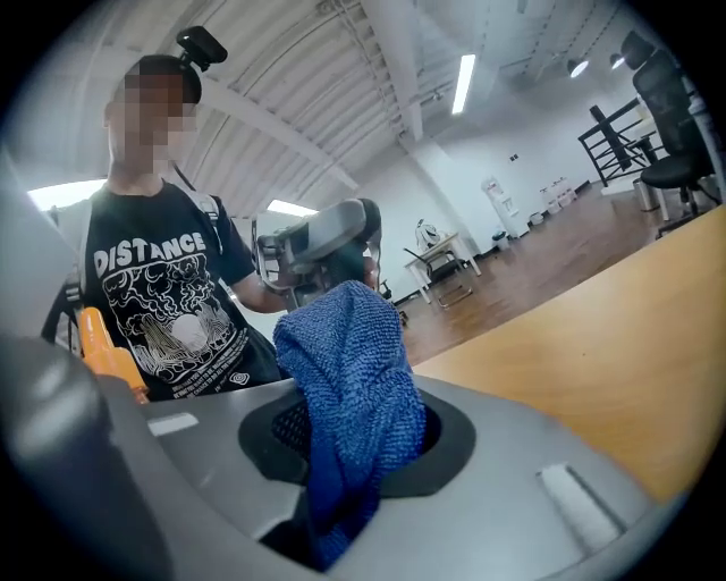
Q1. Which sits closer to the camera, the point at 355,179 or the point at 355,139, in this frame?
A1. The point at 355,139, by the look of it.

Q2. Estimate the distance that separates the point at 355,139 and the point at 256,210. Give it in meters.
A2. Somewhere around 2.11 meters.

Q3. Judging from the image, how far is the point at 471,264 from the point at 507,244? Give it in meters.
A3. Around 0.92 meters.

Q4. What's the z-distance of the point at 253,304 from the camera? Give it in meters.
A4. Somewhere near 0.37 meters.

